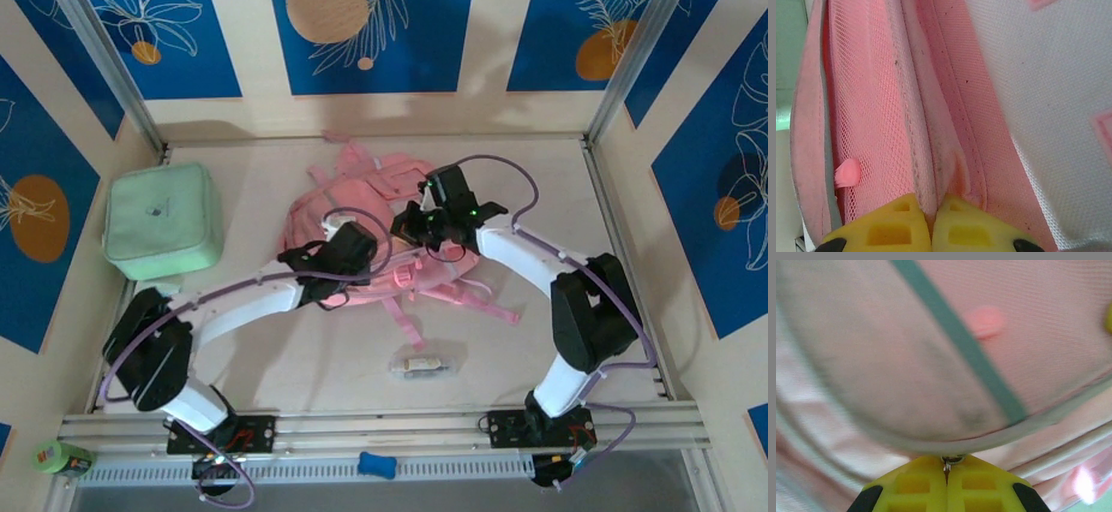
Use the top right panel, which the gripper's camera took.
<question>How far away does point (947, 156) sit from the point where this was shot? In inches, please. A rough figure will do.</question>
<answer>Depth: 4 inches.</answer>
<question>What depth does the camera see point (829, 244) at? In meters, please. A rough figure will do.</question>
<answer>The depth is 0.06 meters.</answer>
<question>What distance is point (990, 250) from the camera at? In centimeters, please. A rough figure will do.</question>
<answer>Point (990, 250) sits about 6 centimeters away.</answer>
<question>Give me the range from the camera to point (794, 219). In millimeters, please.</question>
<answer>Approximately 662 millimeters.</answer>
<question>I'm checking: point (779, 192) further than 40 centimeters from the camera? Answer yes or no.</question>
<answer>Yes</answer>
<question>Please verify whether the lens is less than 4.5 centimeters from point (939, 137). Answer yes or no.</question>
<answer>No</answer>
